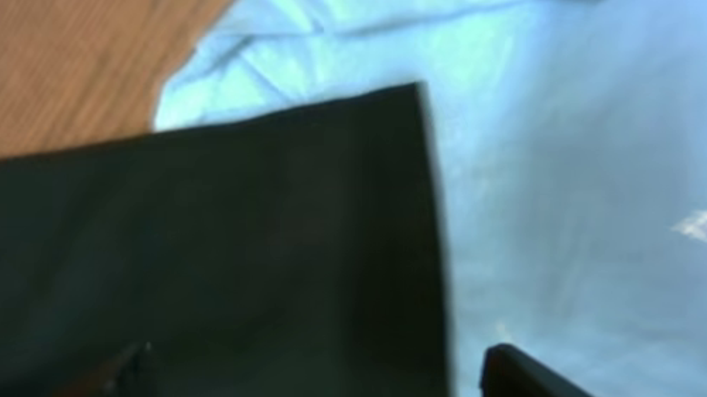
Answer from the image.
Along the viewing direction, how far away is point <549, 290>? (Unit: millimeters) Number only.
183
Based on this photo, what's the distance between point <549, 290> and point <50, 119>? (Unit: millimeters) Number only.
252
how far is it point <23, 216> to point <250, 79>
(Unit: millimeters) Number only.
156
Could you estimate how far point <23, 216> is from the camera? (Unit: millimeters) Number only.
239
